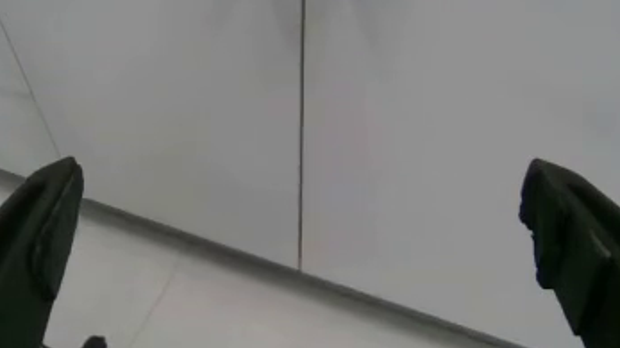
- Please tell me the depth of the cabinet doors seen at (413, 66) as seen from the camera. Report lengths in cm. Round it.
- Around 52 cm.
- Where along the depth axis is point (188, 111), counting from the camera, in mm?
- Point (188, 111) sits about 672 mm away.
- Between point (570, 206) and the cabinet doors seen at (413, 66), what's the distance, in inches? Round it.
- About 17 in, straight-line.
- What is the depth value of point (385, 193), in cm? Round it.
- It's roughly 65 cm from the lens.
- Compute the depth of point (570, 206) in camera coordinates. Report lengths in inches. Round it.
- It's 4 in away.
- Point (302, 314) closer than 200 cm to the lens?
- yes
